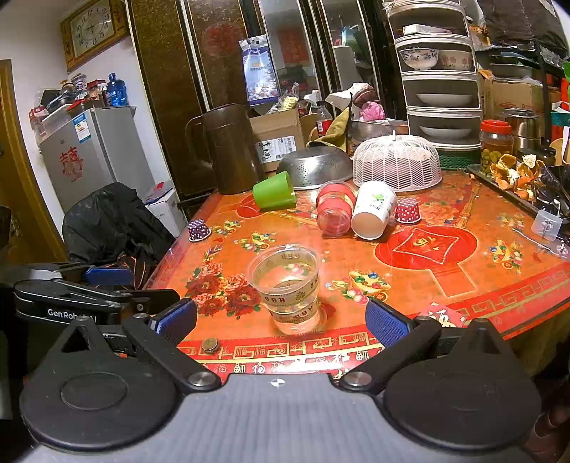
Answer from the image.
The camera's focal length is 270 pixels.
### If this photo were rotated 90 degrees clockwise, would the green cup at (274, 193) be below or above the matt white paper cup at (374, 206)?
Above

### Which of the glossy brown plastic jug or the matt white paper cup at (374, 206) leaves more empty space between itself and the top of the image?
The matt white paper cup

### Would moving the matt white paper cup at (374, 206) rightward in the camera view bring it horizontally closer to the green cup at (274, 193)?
No

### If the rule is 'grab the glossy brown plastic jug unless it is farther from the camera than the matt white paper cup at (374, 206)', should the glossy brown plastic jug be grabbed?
No

